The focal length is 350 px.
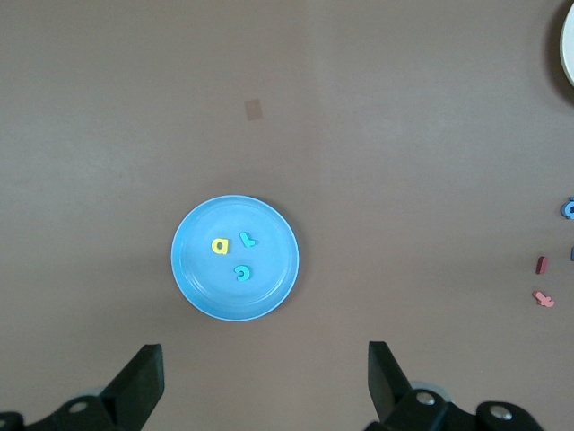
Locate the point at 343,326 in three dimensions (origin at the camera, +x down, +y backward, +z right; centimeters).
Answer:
(17.6, -57.3, 8.8)

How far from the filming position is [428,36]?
0.519 metres

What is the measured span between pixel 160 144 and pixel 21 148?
0.225 m

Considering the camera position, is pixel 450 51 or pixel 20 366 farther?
pixel 20 366

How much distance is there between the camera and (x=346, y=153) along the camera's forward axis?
540mm

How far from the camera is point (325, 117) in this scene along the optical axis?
53.5cm

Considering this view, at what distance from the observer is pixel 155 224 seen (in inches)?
21.99

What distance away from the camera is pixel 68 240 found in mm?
564

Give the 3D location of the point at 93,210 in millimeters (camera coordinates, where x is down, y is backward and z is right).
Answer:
(-14, -558, -317)

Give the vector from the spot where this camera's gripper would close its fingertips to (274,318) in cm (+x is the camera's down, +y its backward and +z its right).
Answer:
(10.1, -40.9, -1.4)

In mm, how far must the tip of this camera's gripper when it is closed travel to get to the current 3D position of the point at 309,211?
397

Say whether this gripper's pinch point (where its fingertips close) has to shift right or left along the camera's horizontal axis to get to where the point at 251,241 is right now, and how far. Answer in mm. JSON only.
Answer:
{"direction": "left", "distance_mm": 50}

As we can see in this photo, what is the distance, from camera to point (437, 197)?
546 mm

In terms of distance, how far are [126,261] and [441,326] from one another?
1.737 feet

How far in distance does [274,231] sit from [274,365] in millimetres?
230

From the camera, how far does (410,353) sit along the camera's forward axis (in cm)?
57.6

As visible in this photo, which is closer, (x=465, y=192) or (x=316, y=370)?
(x=465, y=192)

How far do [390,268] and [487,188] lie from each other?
0.647 ft

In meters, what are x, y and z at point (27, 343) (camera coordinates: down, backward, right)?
(0.210, -0.585, -0.446)

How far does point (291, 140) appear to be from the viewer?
1.770 ft

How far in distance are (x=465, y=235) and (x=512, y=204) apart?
0.087 metres

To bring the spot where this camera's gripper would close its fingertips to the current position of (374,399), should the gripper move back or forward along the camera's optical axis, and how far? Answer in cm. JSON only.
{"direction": "back", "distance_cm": 2.8}

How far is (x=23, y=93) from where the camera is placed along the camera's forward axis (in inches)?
21.20

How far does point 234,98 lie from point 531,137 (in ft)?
1.520
